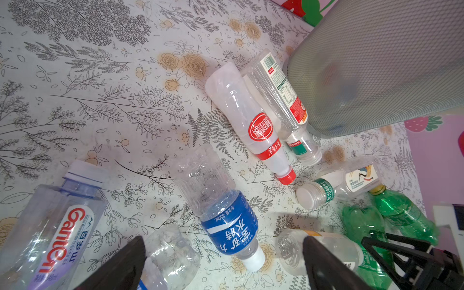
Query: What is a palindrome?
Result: A palindrome is a word or phrase that reads the same forwards and backwards.
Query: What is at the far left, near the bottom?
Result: A clear Ganten water bottle
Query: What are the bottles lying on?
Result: The bottles are lying on a surface with a plant-patterned covering.
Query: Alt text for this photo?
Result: Plastic bottles scattered beside a grey mesh bin
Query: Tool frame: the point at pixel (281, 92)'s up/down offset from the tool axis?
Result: Up 52 mm
